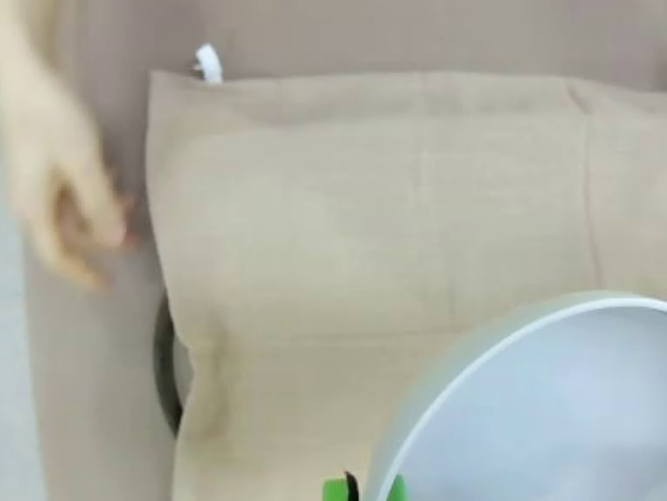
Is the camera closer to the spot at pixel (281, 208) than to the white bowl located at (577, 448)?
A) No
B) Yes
A)
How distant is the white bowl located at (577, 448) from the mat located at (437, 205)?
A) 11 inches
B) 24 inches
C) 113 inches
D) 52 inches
A)
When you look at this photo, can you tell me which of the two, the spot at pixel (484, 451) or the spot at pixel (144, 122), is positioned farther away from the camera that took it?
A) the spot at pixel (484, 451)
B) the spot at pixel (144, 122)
B)
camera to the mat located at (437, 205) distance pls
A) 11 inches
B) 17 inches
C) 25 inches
B)
